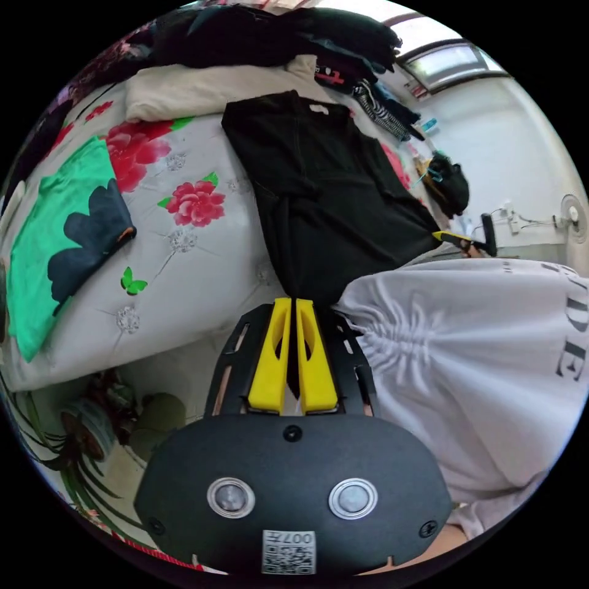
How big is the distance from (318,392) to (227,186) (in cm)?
28.6

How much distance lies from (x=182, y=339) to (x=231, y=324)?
0.242 feet

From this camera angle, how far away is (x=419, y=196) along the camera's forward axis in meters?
0.535

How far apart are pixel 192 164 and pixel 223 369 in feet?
0.981

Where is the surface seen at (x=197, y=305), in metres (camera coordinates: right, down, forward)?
(-0.127, 0.007, 0.201)

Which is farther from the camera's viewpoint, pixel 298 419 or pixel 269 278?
pixel 269 278

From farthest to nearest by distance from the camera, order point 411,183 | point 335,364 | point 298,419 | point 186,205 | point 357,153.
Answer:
point 411,183
point 357,153
point 186,205
point 335,364
point 298,419

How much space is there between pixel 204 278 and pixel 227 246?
5.4cm

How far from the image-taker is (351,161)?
327 mm

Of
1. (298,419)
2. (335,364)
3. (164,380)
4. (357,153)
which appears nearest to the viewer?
(298,419)

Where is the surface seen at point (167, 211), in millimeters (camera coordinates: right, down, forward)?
(-176, -120, 180)

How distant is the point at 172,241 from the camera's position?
0.600 feet

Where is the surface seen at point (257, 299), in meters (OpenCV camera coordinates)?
(-0.054, -0.001, 0.238)

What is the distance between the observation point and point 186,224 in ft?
0.629

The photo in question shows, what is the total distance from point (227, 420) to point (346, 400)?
4.6 cm

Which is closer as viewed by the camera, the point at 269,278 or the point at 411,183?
the point at 269,278

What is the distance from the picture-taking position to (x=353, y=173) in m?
0.320

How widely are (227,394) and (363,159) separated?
53.6cm

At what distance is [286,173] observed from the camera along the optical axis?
22.9cm

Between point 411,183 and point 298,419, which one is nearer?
point 298,419

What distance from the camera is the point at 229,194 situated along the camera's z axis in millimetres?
221

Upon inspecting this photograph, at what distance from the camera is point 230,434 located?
0.144 feet

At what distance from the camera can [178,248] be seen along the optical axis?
0.186 meters
